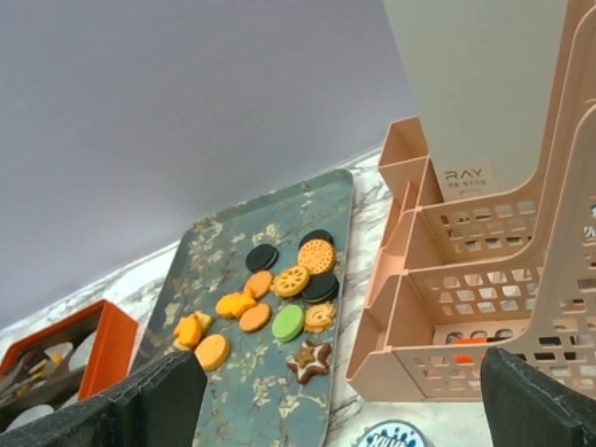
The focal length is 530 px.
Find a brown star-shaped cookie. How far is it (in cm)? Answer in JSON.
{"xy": [308, 363], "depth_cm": 55.2}
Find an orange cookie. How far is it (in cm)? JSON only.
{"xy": [318, 253], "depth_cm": 64.5}
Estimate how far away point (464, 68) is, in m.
0.450
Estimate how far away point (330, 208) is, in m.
0.730
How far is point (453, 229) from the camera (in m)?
0.523
